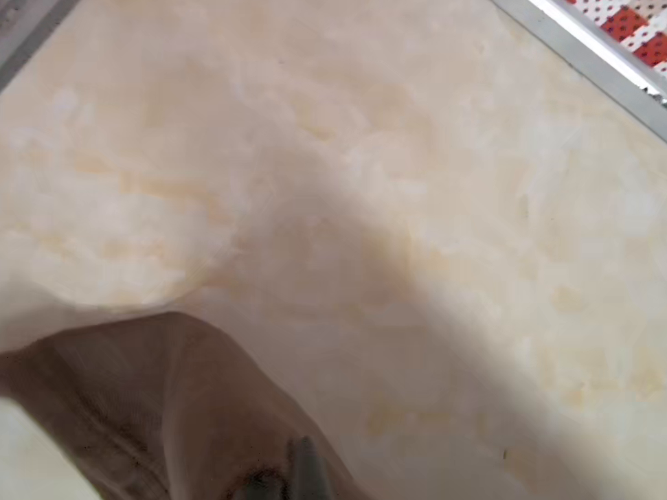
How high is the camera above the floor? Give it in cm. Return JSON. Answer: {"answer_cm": 23.8}
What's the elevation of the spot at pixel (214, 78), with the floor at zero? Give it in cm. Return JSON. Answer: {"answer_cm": 0.0}
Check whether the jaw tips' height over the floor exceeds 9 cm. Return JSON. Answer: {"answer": true}
